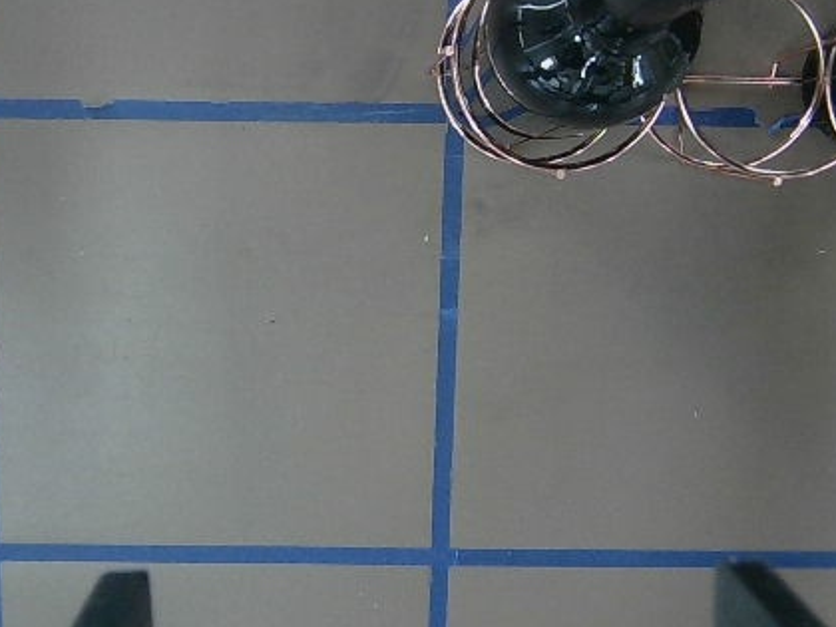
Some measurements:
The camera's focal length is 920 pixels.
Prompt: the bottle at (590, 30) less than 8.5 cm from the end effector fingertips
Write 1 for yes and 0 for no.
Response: 0

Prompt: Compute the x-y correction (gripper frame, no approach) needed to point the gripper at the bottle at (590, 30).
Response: 5.9 cm right, then 11.3 cm up

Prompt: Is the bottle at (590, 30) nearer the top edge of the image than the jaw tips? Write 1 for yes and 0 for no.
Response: 1

